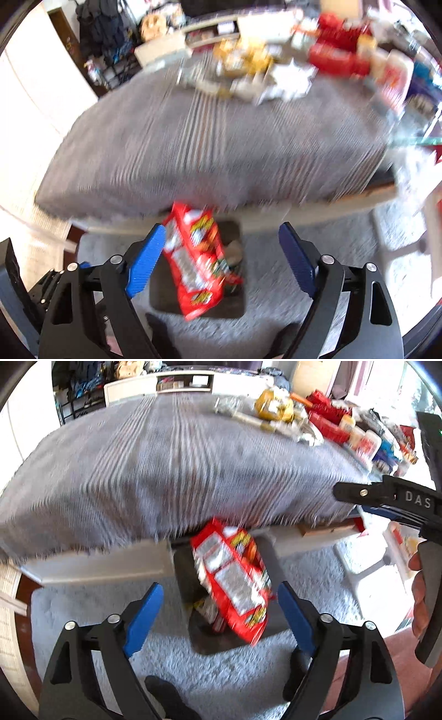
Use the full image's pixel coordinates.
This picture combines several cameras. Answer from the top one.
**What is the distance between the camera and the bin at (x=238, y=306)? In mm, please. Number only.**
227

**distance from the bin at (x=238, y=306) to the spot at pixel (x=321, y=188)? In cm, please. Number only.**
23.4

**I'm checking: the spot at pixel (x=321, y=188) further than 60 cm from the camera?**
No

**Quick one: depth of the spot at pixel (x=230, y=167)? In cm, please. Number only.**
19.1

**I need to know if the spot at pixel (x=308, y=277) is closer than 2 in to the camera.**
No

